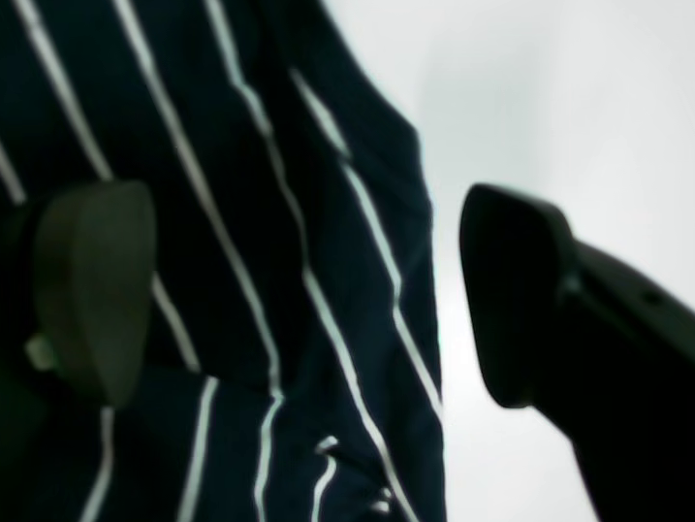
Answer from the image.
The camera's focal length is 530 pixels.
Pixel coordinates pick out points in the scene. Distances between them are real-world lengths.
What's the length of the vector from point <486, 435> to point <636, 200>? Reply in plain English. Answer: roughly 10.5 cm
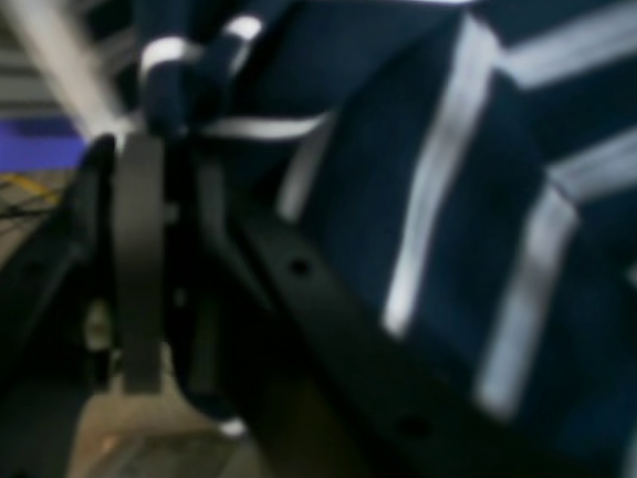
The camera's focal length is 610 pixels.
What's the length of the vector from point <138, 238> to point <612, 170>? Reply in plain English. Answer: roughly 13.1 cm
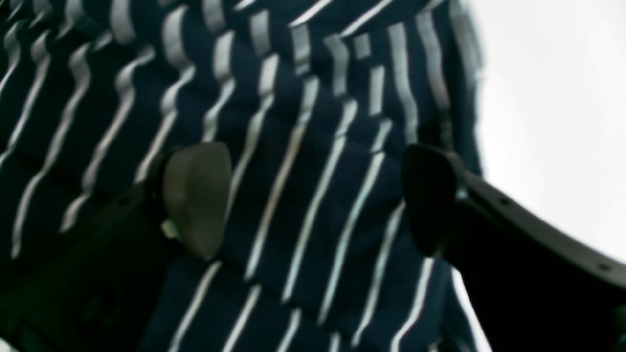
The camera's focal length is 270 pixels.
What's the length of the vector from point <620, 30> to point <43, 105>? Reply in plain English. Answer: roughly 43.2 cm
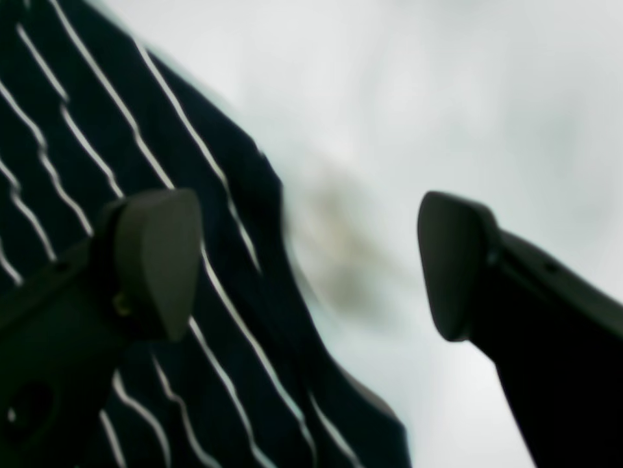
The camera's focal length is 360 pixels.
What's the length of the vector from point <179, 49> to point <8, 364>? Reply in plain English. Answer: roughly 17.9 cm
